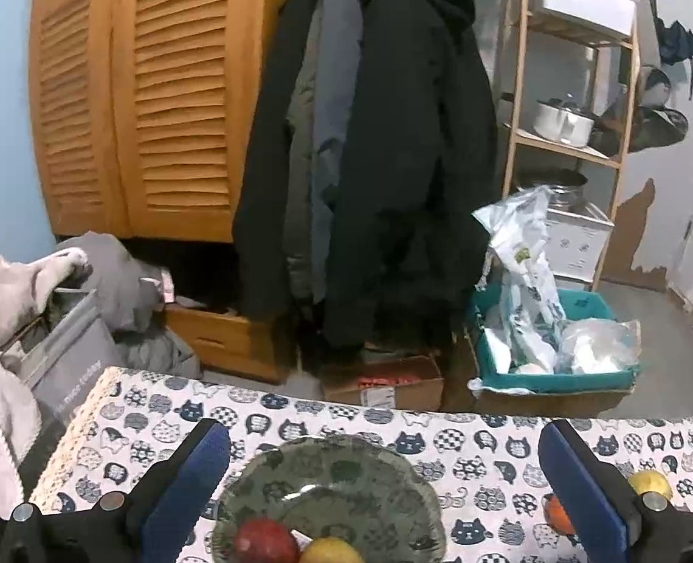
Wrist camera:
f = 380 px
What is the direct line distance between pixel 371,377 and pixel 631,228?
(1) 1.523 m (2) 2.375 m
Answer:
(1)
Checking: how far is pixel 205,287 from my camera right now?
(1) 1.014 m (2) 1.912 m
Answer:
(1)
How far off is pixel 467,531 from whoever took this picture?
(1) 0.196 m (2) 0.120 m (3) 0.323 m (4) 0.073 m
Answer:
(3)
Which object lies further away from the lens, pixel 179,418 or pixel 631,228?
(1) pixel 631,228 (2) pixel 179,418
Answer:
(1)
Work out which of pixel 419,131 and pixel 371,377 is closer to the camera.
(1) pixel 371,377 (2) pixel 419,131
Answer:
(2)
